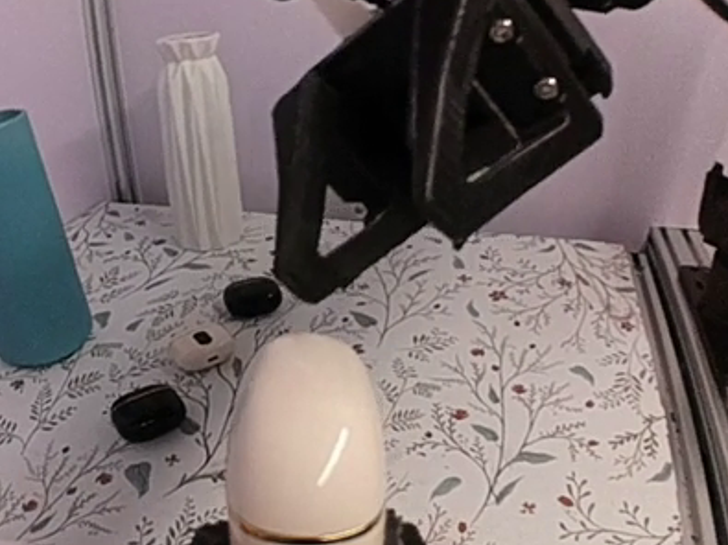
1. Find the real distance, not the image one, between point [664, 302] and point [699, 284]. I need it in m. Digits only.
0.043
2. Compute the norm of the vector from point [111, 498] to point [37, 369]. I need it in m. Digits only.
0.181
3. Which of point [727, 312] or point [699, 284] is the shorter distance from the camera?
point [727, 312]
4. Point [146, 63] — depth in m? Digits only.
0.794
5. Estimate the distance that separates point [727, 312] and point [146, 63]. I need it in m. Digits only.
0.761
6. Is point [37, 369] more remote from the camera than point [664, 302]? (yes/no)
No.
